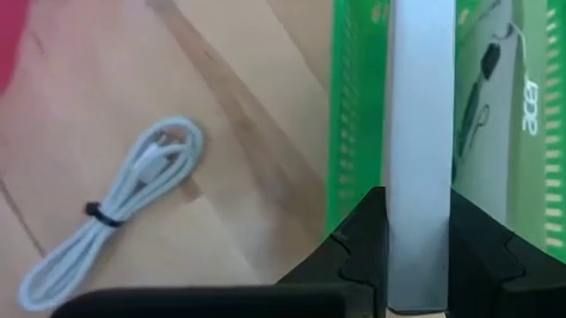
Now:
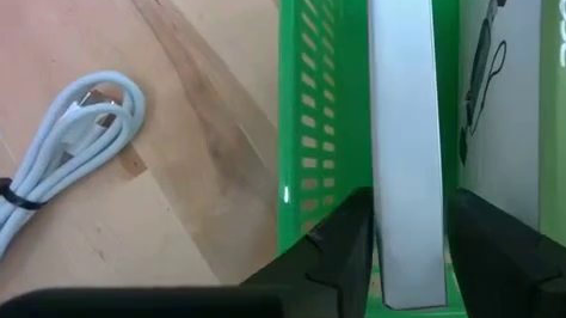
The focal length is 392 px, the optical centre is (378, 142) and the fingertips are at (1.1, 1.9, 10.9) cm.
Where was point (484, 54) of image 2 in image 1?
[473, 108]
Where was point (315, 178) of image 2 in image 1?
[349, 190]
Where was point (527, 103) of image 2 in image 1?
[500, 151]
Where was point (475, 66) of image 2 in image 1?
[466, 115]
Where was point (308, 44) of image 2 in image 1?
[345, 93]
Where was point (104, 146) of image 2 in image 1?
[171, 175]
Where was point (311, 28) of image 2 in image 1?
[347, 82]
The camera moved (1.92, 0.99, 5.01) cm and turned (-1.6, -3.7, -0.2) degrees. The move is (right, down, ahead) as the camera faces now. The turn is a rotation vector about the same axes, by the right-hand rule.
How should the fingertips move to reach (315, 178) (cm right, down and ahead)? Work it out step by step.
Match in image 1: (349, 190)
Lens distortion: small
With the camera's turn undone = (349, 190) rotated by (1.6, 3.7, 0.2) degrees = (374, 179)
Parallax in x = 374 − 315 = 59 px
Pixels from centre = 374 − 378 = -4 px
Depth = (focal length × move right − pixels from centre × move ahead) ÷ parallax = (392 × 1.92 − (-4) × 5.01) ÷ 59 = (752.64 − (-20.04)) ÷ 59 = 772.68 ÷ 59 = 13.1 cm
Right of the camera = (x − centre x) × depth ÷ focal length = (315 − 378) × 13.1 ÷ 392 = -2.1 cm
Down from the camera = (y − centre y) × depth ÷ focal length = (178 − 142) × 13.1 ÷ 392 = 1.2 cm
From the fingertips = (right, down, depth) − fingertips = (-2.1, 1.2, 13.1) − (1.1, 1.9, 10.9) = (-3.2, -0.7, 2.2) cm
Between the fingers? no
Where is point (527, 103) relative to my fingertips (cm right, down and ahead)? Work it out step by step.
Match in image 1: (500, 151)
Lens distortion: small
With the camera's turn undone = (500, 151) rotated by (1.6, 3.7, 0.2) degrees = (528, 141)
Parallax in y = 141 − 103 = 38 px
Pixels from centre = 141 − 142 = -1 px
Depth = (focal length × move down − pixels from centre × move ahead) ÷ parallax = (392 × 0.99 − (-1) × 5.01) ÷ 38 = (388.08 − (-5.01)) ÷ 38 = 393.09 ÷ 38 = 10.3 cm
Right of the camera = (x − centre x) × depth ÷ focal length = (527 − 378) × 10.3 ÷ 392 = 3.9 cm
Down from the camera = (y − centre y) × depth ÷ focal length = (103 − 142) × 10.3 ÷ 392 = -1.0 cm
From the fingertips = (right, down, depth) − fingertips = (3.9, -1.0, 10.3) − (1.1, 1.9, 10.9) = (2.8, -2.9, -0.6) cm
Between the fingers? no
